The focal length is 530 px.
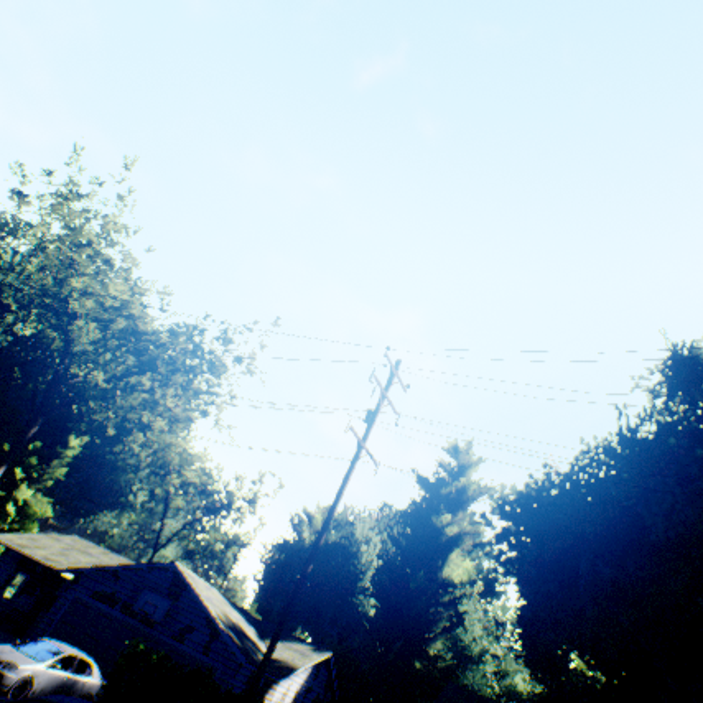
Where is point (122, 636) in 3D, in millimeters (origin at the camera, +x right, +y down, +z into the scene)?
(-10246, 12769, 26588)

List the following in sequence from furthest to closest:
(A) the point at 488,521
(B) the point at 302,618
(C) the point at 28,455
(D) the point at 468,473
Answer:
(C) the point at 28,455, (B) the point at 302,618, (D) the point at 468,473, (A) the point at 488,521

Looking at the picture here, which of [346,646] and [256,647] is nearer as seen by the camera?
[256,647]

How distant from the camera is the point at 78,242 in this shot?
38513 millimetres

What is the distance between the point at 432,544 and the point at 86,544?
979 inches

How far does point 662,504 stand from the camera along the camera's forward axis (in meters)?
23.2

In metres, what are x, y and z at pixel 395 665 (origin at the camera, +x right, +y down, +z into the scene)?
(3.18, 20.51, 37.12)

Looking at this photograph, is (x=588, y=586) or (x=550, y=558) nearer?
(x=588, y=586)

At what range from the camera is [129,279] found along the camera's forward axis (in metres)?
42.6

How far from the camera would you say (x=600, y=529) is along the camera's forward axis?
3074cm

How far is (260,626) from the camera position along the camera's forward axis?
111ft

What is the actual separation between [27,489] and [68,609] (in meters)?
39.9

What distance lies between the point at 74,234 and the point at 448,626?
37.8m

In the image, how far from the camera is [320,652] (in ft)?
107

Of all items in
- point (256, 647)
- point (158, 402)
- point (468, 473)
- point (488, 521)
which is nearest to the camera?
point (256, 647)

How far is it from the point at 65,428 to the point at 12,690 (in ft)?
173

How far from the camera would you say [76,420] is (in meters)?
66.3

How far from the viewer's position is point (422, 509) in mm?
42059

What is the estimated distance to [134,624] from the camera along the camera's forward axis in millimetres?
26727

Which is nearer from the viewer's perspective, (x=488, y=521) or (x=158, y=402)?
(x=488, y=521)

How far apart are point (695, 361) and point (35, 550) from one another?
4284 cm

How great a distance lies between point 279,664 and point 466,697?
9.81 m

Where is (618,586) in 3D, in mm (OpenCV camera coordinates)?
(15014, 12988, 29789)
